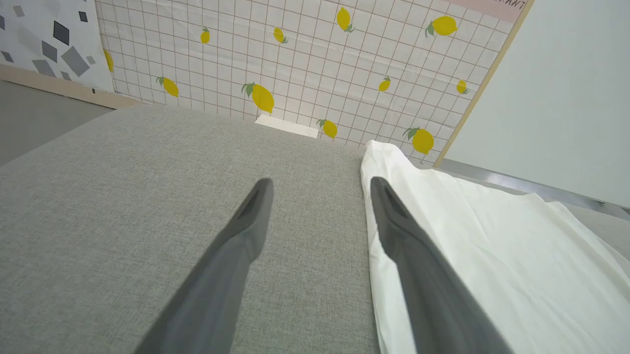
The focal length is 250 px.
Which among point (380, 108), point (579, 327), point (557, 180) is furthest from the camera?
point (557, 180)

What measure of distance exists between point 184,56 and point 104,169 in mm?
707

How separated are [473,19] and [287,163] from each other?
0.705 metres

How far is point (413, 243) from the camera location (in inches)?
3.08

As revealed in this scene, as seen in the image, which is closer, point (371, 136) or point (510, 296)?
point (510, 296)

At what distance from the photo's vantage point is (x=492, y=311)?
0.662 ft

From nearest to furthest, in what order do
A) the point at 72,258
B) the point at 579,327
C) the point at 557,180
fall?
the point at 72,258, the point at 579,327, the point at 557,180

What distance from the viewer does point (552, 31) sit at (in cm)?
77.6

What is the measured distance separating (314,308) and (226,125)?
0.918 ft

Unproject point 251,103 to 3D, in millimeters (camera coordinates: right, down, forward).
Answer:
(-224, -258, 858)

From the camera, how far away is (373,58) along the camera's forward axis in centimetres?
73.1

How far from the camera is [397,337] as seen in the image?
16.9 centimetres

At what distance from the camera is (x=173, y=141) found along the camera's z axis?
29.8 cm

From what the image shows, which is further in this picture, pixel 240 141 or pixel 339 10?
pixel 339 10

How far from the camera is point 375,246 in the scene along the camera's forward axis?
0.219 meters

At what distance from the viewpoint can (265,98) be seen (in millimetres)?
841

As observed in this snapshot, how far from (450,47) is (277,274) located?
78.8 cm

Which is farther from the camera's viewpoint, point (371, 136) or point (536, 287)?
point (371, 136)

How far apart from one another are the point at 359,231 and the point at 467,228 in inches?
5.29

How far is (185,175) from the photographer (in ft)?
0.835

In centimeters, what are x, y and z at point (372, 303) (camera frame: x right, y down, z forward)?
(4.2, 9.4, 18.6)

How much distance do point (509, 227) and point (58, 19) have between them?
4.302 ft

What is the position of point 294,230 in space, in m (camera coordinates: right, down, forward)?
(-0.019, 0.048, 0.225)
